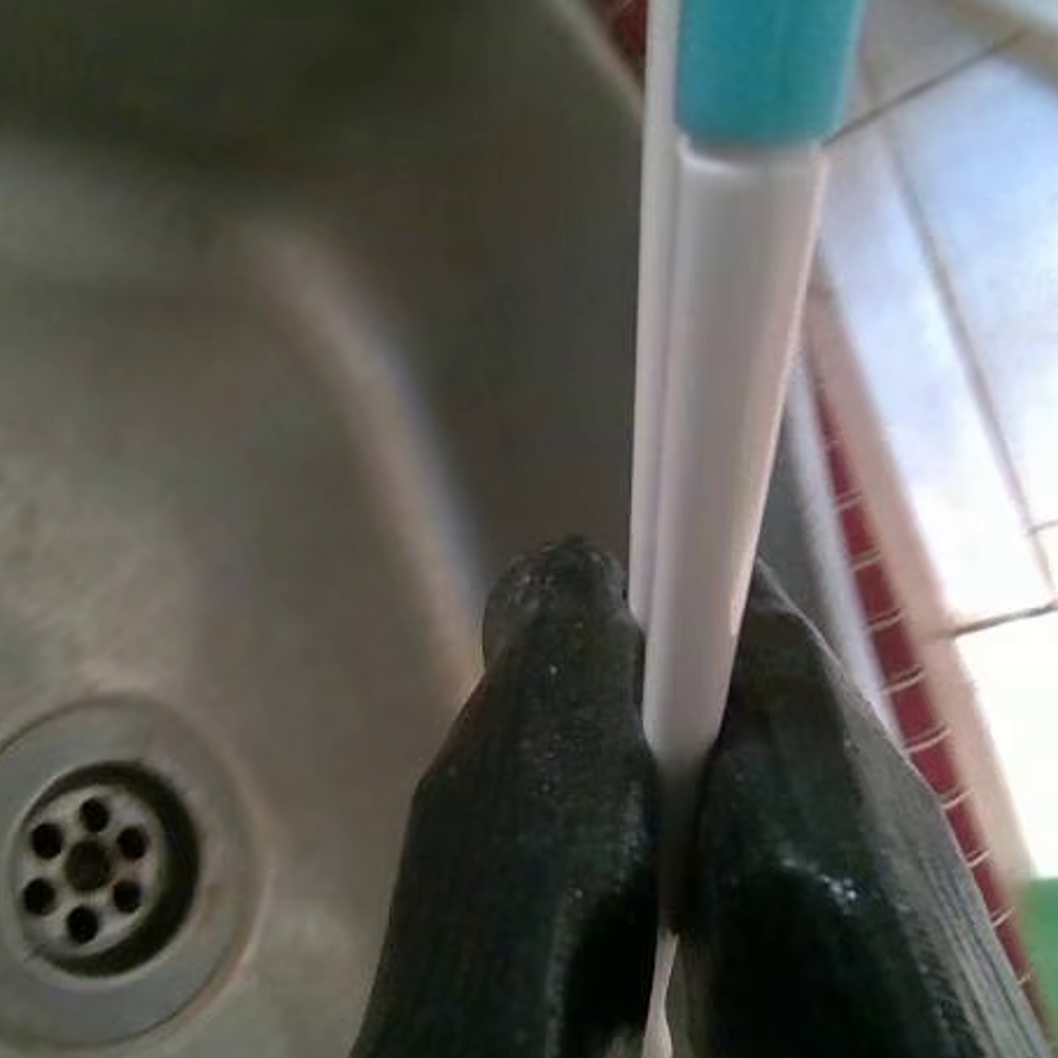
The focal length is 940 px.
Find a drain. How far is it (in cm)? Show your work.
Pixel: (92, 882)
Edge pixels: (19, 738), (160, 1021)
Size in the image = sqrt((160 - 19)^2 + (1021 - 738)^2) = 316 px
True size ≈ 8.3 cm
Depth = focal length * true size / size in the image = 940 * 8.3 / 316 = 24.7 cm
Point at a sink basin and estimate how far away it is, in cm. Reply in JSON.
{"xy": [215, 290], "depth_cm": 30.6}
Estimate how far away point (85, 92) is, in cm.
23.7
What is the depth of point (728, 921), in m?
0.061
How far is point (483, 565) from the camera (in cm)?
32.9
